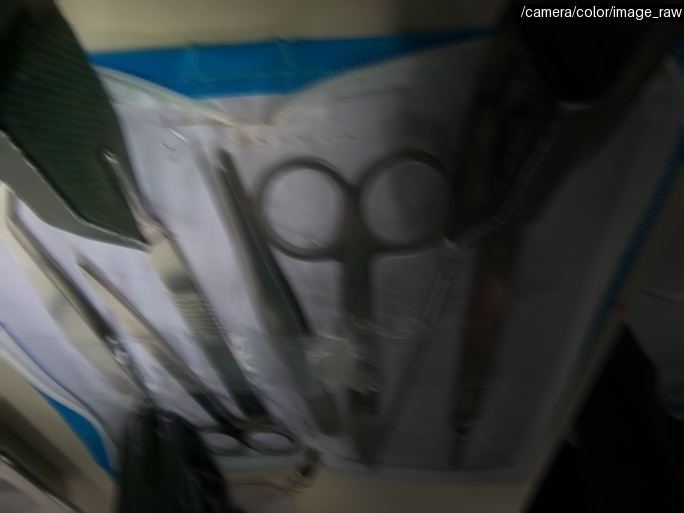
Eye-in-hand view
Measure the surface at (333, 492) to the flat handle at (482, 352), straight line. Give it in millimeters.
132 millimetres
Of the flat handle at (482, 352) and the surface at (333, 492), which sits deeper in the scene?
the surface at (333, 492)
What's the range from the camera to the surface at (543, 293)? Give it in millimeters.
115 millimetres
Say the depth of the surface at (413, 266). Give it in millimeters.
111 millimetres
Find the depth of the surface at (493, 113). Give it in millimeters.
70 millimetres
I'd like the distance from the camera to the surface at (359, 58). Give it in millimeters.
81 millimetres
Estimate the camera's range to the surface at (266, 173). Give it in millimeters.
92 millimetres
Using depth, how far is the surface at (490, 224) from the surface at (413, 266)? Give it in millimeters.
38 millimetres
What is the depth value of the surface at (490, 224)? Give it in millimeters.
75 millimetres
